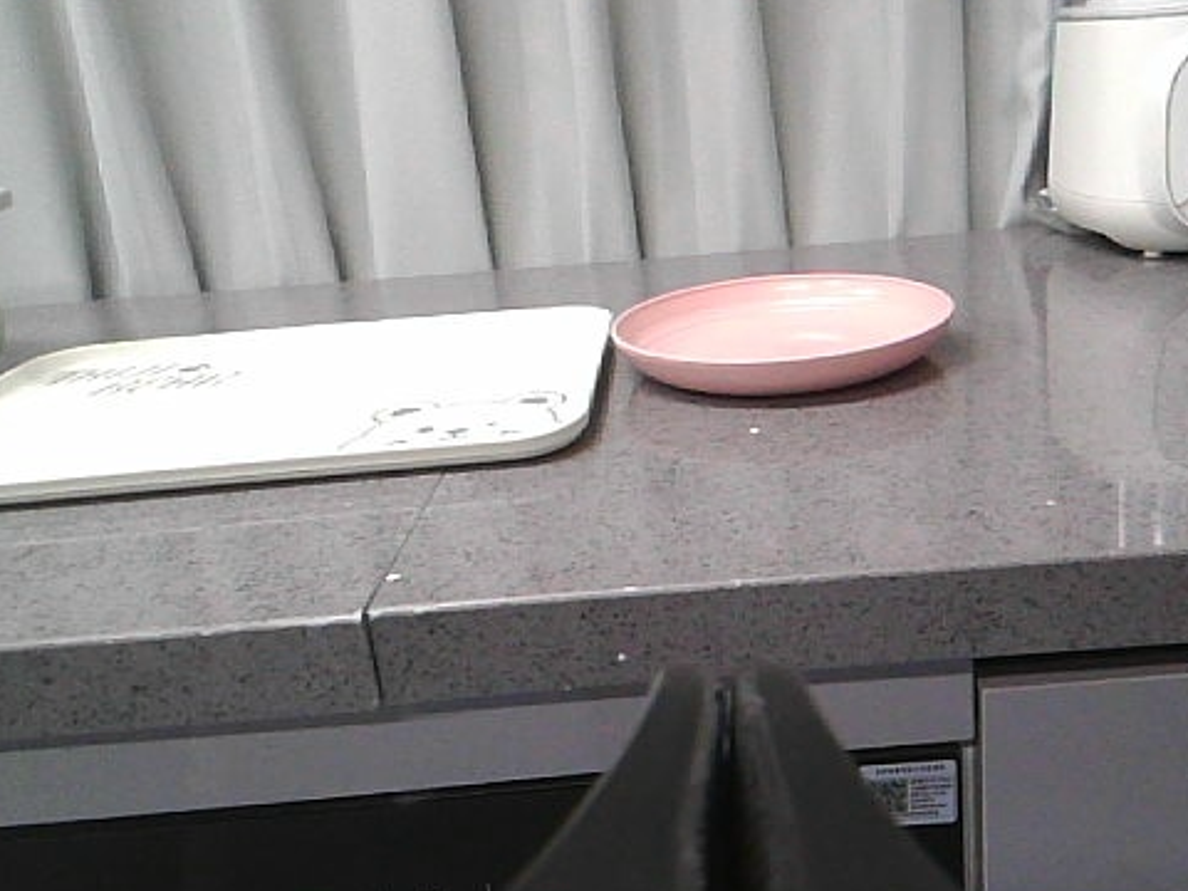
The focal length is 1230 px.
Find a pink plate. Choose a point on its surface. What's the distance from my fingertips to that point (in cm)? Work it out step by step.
Where the fingertips would meet: pixel (729, 756), depth: about 12.0 cm
Pink plate: pixel (785, 330), depth: about 76.1 cm
Ahead = object depth - fingertip depth = 76.1 - 12.0 = 64.1 cm
Right of the fingertips: about 3.5 cm
Down from the fingertips: about -10.4 cm
Distance = sqrt(ahead^2 + right^2 + down^2) = sqrt(64.1^2 + 3.5^2 + (-10.4)^2) = 65.0 cm
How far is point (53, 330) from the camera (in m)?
0.973
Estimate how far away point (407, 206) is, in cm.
104.2
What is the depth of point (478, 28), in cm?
100.5
